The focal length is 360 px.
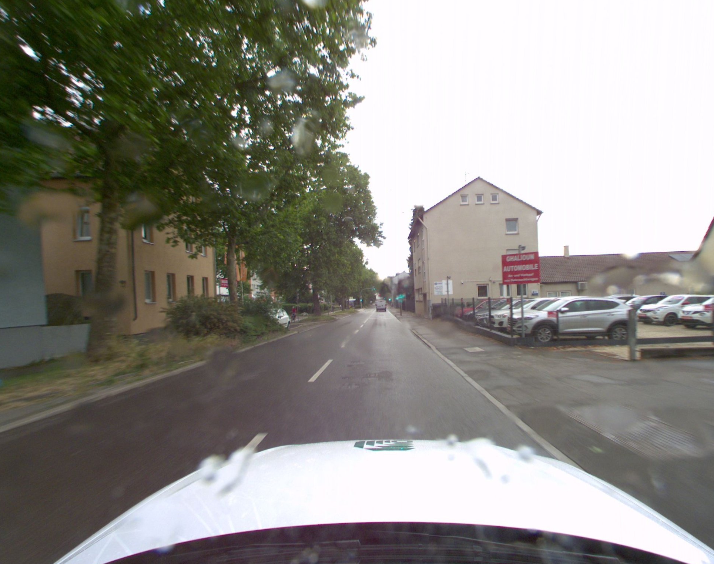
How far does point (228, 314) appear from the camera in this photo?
13.2 metres

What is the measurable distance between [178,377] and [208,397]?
2588mm

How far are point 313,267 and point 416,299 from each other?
572 inches

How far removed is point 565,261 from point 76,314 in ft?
132

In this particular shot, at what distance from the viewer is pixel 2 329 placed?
1180cm

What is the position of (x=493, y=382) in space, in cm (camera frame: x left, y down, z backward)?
(-262, 190, -661)

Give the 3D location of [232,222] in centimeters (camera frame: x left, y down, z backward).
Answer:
(454, -213, -1373)

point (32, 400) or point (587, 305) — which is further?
point (587, 305)

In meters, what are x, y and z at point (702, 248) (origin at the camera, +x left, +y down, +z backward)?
(-22.85, -2.17, -22.49)

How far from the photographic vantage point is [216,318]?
1285cm

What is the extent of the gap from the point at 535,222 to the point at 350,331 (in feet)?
71.8

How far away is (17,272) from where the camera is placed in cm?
1236

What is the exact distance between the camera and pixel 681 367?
7.09m

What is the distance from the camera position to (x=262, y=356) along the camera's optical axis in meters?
11.3

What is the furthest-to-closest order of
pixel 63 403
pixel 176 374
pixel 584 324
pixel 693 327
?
pixel 693 327
pixel 584 324
pixel 176 374
pixel 63 403

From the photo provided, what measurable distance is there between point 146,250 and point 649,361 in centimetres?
2083

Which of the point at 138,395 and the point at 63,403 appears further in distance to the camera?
the point at 138,395

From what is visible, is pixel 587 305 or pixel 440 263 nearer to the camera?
pixel 587 305

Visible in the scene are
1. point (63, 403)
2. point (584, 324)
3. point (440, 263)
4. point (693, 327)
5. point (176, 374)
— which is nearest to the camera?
point (63, 403)

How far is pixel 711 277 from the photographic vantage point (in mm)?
22012

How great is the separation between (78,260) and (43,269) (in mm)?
4887

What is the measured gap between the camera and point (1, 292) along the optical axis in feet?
38.7

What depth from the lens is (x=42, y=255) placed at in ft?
43.4
